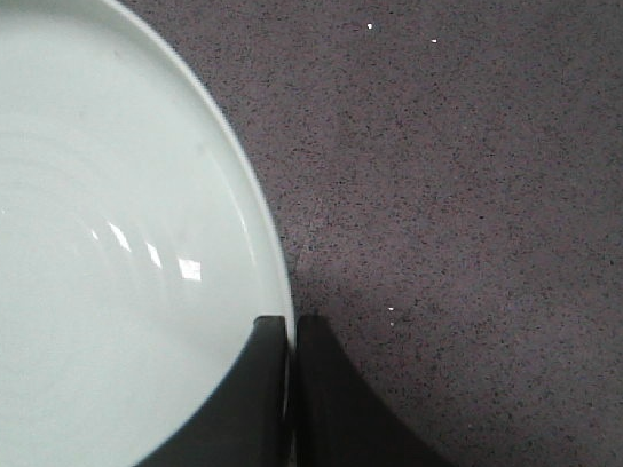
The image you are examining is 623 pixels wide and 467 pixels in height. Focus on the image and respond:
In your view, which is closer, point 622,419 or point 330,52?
point 622,419

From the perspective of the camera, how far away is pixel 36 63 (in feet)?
0.498

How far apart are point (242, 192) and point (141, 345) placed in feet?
0.214

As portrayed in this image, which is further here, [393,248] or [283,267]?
[393,248]

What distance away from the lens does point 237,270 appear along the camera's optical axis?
0.135m

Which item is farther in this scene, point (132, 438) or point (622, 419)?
point (622, 419)

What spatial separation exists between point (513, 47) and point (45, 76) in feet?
1.500

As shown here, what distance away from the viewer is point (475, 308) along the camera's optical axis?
396mm

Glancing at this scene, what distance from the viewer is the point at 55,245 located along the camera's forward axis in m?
0.149

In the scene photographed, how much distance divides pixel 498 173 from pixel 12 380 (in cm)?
38.6

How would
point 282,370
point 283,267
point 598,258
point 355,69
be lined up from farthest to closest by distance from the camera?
point 355,69, point 598,258, point 283,267, point 282,370

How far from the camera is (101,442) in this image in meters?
0.141

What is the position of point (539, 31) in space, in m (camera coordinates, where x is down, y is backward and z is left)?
(-0.187, -0.522, -0.210)

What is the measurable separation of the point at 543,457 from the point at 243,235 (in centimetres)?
31.4

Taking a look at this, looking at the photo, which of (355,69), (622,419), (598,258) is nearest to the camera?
(622,419)

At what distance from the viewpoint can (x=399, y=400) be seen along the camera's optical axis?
368mm

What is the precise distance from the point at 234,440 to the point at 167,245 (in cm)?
7.7

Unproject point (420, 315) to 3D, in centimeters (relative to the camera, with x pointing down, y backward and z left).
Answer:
(5.6, -38.9, -7.5)

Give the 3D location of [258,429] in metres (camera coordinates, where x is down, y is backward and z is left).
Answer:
(0.026, -0.076, 0.007)

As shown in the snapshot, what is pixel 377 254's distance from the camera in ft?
1.330

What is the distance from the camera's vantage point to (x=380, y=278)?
0.398 m

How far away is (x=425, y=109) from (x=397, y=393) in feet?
0.765

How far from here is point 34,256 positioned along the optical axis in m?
0.150
